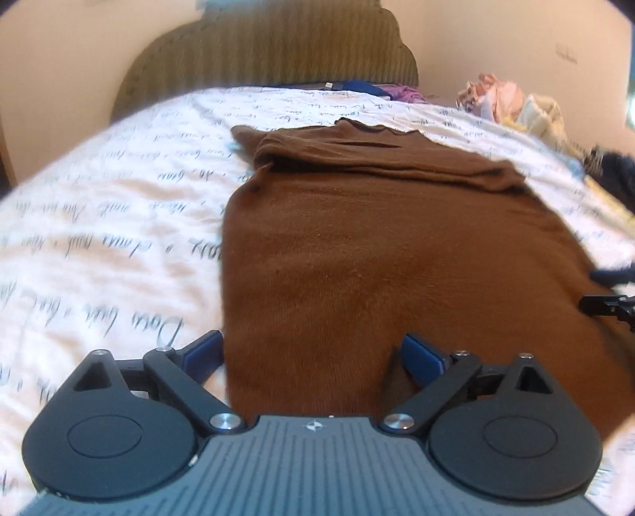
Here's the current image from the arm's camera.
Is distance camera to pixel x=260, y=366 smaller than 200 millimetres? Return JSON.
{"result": true}
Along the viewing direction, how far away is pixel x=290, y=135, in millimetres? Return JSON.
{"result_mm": 405}
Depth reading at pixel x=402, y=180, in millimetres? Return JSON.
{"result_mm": 324}
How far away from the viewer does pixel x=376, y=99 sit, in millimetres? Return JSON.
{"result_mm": 639}
